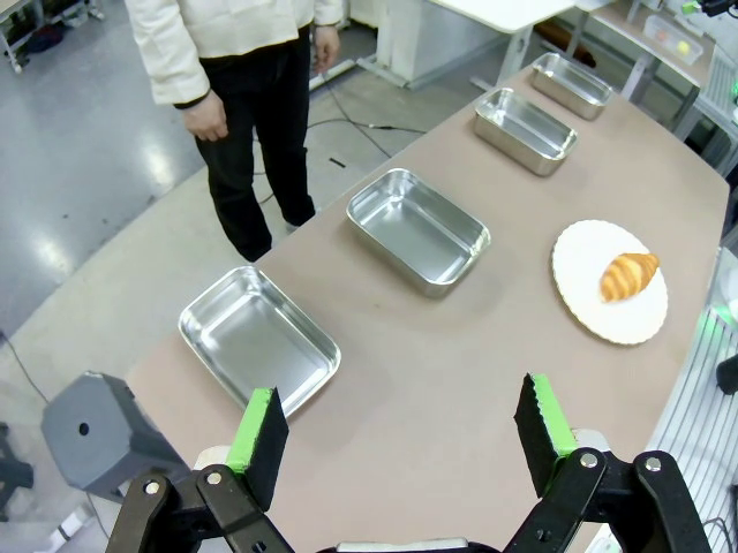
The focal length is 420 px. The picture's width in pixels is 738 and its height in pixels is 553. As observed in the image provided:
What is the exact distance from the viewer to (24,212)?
5.595 ft

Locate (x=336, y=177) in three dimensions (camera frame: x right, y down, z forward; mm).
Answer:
(-147, -471, 1840)

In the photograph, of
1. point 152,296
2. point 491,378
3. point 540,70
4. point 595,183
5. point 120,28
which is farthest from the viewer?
point 120,28

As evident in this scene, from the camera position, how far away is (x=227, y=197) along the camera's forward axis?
1.210 metres

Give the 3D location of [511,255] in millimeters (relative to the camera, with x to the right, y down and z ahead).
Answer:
(216, -42, 609)

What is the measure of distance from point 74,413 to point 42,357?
800 mm

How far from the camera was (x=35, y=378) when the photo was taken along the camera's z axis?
1.322 metres

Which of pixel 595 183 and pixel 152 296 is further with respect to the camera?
pixel 152 296

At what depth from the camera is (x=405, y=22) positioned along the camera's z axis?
1.900 meters

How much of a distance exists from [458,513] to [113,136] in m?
2.447

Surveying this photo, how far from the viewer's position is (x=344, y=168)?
1.865 m

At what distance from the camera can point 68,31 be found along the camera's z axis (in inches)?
107.19

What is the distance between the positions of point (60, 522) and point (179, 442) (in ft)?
4.321

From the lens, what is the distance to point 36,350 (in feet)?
4.514

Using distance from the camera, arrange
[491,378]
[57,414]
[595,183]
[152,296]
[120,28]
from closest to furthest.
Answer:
[491,378], [595,183], [57,414], [152,296], [120,28]

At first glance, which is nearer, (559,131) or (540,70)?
(559,131)

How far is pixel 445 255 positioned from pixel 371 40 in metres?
2.420

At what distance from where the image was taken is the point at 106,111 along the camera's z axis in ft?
6.826

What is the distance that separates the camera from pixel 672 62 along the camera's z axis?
1.152 meters

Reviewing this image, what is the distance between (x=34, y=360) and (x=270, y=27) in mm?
1620

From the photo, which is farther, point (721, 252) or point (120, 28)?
point (120, 28)

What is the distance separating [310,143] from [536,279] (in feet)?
5.232

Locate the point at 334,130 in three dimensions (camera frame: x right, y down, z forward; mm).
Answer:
(-168, -756, 1984)
